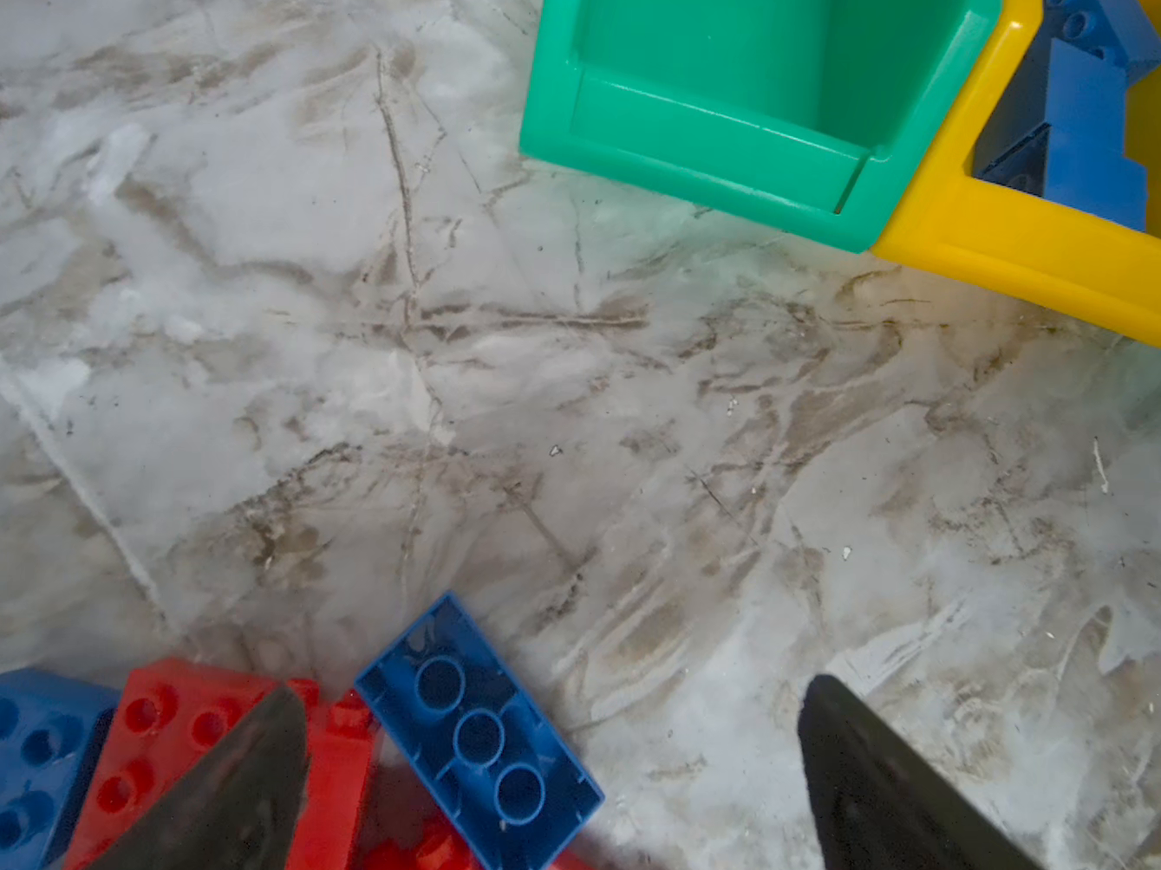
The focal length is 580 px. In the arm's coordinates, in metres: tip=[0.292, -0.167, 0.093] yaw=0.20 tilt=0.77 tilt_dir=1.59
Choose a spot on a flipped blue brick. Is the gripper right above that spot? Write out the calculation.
Flipped blue brick: at (481, 742)
Spot straight below the gripper: (504, 646)
Offset right in the image ≈ -0.007 m
Offset up in the image ≈ -0.020 m
Image right, in the arm's axes = (cos(yaw), sin(yaw)) = (cos(0.20), sin(0.20)) = (0.980, 0.199)
Image up, in the arm's axes = (-sin(yaw), cos(yaw)) = (-0.199, 0.980)
Move = offset right × image right + offset up × image up = -0.007 × (0.980, 0.199) + (-0.020) × (-0.199, 0.980) = (-0.003, -0.021) m
New position = tip + move = (0.292, -0.167) + (-0.003, -0.021) = (0.289, -0.188) m
Distance to move = √((-0.003)² + (-0.021)²) = 0.021 m
Lined up (within 0.02 m)? 0.021 ≥ 0.02, so no
